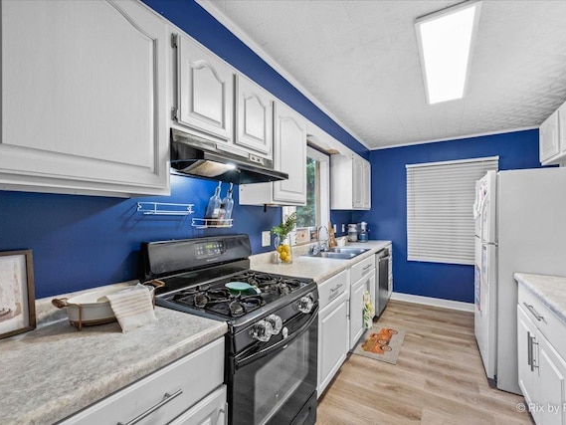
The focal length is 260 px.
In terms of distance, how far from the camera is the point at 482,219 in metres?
2.17

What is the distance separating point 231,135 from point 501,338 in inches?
93.0

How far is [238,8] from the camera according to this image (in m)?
1.56

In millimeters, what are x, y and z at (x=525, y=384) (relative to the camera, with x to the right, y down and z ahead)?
(1573, 1112, 1628)

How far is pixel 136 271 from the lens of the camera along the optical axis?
1.33 meters

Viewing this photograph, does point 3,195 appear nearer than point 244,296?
Yes

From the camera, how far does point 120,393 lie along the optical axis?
678 millimetres

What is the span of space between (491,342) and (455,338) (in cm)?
83

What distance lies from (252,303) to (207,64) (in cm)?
114

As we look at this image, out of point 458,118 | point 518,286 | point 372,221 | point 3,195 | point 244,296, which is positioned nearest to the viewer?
point 3,195

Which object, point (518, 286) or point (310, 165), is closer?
point (518, 286)

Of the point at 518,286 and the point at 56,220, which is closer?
the point at 56,220

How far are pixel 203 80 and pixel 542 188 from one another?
87.9 inches

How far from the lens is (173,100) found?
1.15 m

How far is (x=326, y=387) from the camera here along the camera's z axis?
6.43ft

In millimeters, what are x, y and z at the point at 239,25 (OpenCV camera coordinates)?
(-274, -1198, 1708)

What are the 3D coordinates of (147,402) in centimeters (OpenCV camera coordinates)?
(-36, 51, 74)

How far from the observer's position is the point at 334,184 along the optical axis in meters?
3.55

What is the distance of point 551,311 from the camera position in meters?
1.23

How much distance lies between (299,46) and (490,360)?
274 centimetres

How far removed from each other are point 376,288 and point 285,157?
204 cm

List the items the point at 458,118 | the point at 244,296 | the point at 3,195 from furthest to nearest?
the point at 458,118, the point at 244,296, the point at 3,195

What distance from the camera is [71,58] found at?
0.84m
